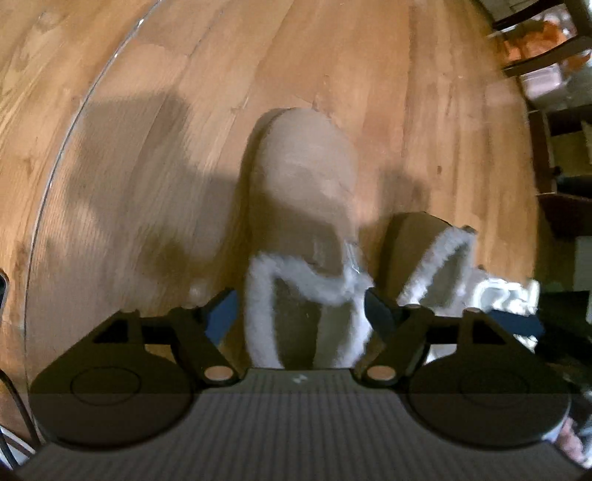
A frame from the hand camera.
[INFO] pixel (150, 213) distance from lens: 19.1 cm
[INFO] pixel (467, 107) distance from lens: 44.6 cm
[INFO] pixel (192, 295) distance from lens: 20.8 cm
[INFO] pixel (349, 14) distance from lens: 29.1 cm
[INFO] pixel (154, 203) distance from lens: 19.2 cm
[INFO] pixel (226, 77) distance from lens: 21.6 cm
